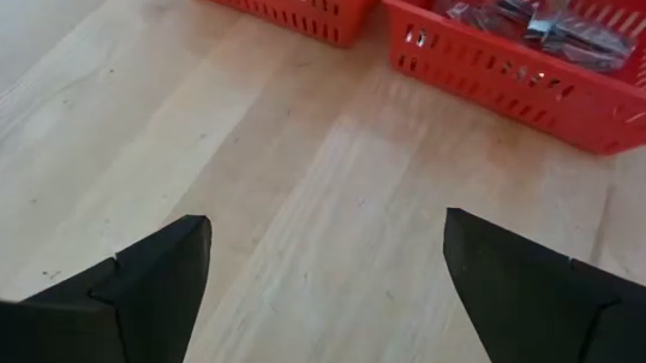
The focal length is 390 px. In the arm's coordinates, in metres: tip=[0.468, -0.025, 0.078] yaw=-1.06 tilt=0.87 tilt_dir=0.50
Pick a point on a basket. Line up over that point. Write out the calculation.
Basket: at (605, 112)
Going straight down, the gripper lands at: (308, 284)
Gap right in the image ≈ 0.137 m
Gap up in the image ≈ 0.069 m
Image right, in the arm's axes = (cos(yaw), sin(yaw)) = (cos(-1.06), sin(-1.06)) = (0.489, -0.872)
Image up, in the arm's axes = (-sin(yaw), cos(yaw)) = (0.872, 0.489)
Move = gap right · image right + gap up · image up = 0.137 · (0.489, -0.872) + 0.069 · (0.872, 0.489) = (0.127, -0.086) m
Goal = tip + move = (0.468, -0.025) + (0.127, -0.086) = (0.595, -0.111) m
Length of the move = √(0.127² + (-0.086)²) = 0.153 m
Lined up before moving (within 0.02 m)? 0.153 ≥ 0.02, so no
